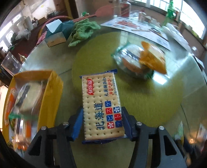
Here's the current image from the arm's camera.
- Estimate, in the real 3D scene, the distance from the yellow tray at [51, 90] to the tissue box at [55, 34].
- 20.4 cm
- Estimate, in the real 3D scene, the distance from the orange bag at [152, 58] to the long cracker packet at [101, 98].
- 11.7 cm
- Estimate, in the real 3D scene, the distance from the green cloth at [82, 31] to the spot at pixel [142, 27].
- 29.0 cm
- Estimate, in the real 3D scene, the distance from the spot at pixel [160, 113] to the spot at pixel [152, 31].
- 36.9 cm
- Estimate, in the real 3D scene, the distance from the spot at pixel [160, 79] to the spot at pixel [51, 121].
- 22.8 cm
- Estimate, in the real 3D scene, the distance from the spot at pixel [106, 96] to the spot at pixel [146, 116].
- 7.9 cm
